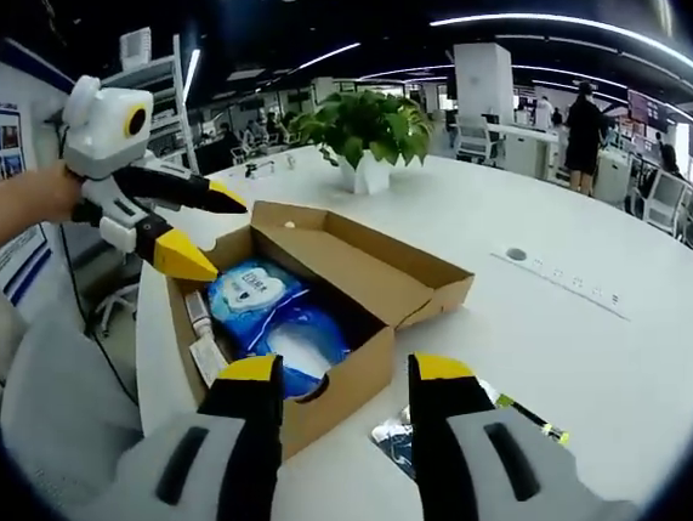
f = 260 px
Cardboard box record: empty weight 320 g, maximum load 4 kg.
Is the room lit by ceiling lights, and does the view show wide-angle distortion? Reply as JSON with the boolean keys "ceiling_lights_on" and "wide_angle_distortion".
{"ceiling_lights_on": true, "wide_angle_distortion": true}
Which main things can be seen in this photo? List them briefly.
Table, cardboard box, packets, plant, grippers, chairs, people
What's the distance from my viewpoint to the potted plant at x=362, y=128 in inches?
21.9
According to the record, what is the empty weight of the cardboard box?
320 g
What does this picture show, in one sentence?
A hand-held gripper with yellow tips reaches over an open cardboard box of blue packets on a white table in an office, with another gripper's jaws in the foreground.
